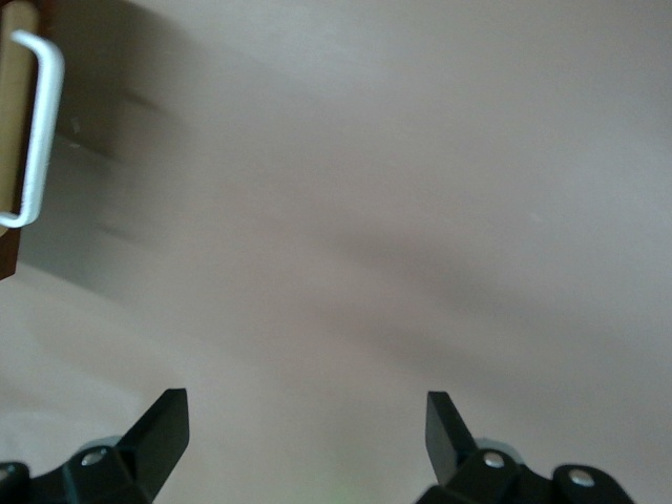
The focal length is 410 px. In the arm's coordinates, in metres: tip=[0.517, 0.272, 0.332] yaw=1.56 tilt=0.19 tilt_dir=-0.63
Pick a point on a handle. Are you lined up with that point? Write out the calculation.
Handle: pixel (49, 58)
Where the gripper would land: (357, 229)
Offset right in the image ≈ -0.239 m
Offset up in the image ≈ 0.166 m
Image right, in the arm's axes = (cos(yaw), sin(yaw)) = (cos(1.56), sin(1.56)) = (0.011, 1.000)
Image up, in the arm's axes = (-sin(yaw), cos(yaw)) = (-1.000, 0.011)
Move = offset right × image right + offset up × image up = -0.239 × (0.011, 1.000) + 0.166 × (-1.000, 0.011) = (-0.169, -0.237) m
Goal = tip + move = (0.517, 0.272) + (-0.169, -0.237) = (0.348, 0.035) m
Length of the move = √((-0.169)² + (-0.237)²) = 0.291 m
Lined up (within 0.02 m)? 0.291 ≥ 0.02, so no
